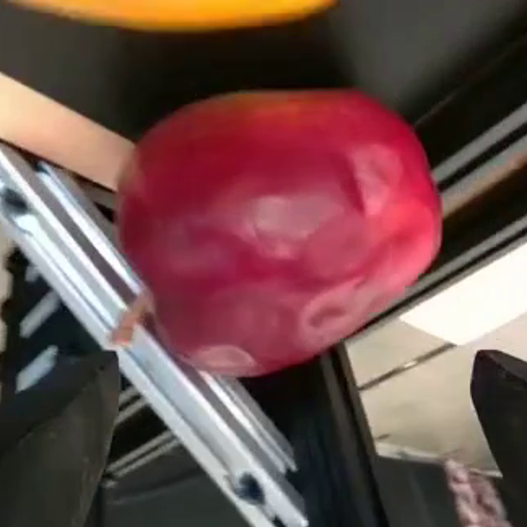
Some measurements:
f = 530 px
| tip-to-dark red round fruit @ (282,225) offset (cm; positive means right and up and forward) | (-1, 3, 2) |
